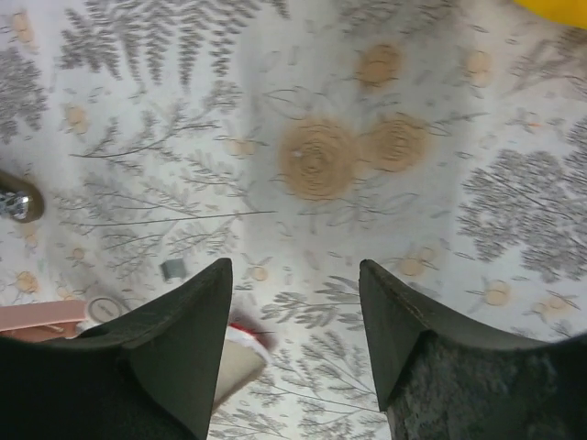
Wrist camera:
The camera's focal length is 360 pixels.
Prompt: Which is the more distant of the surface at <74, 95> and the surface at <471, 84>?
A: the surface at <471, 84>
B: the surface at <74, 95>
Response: B

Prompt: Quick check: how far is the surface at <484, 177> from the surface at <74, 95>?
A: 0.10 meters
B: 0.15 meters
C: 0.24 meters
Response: C

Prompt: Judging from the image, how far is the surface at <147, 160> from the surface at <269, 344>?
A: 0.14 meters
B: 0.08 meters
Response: A

